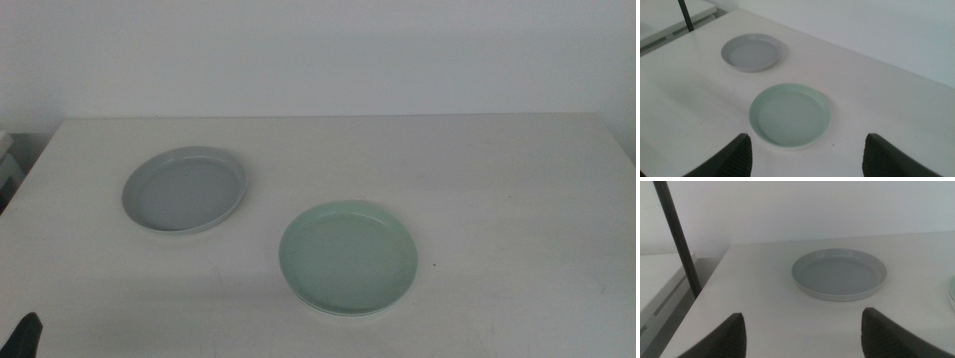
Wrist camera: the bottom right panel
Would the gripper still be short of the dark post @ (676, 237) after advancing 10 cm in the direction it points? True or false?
true

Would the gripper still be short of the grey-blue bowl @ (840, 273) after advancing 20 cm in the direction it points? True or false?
true

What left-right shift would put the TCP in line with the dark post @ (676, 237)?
left by 0.216 m

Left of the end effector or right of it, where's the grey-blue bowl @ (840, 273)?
right

